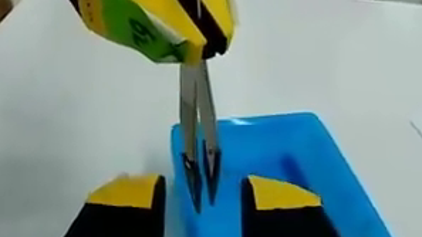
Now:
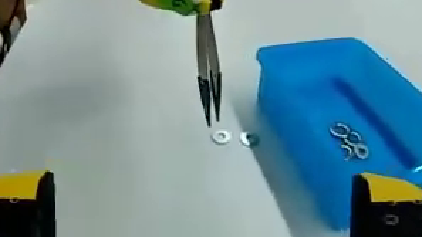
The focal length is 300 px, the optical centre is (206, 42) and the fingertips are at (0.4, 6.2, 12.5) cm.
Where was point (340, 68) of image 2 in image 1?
[291, 146]
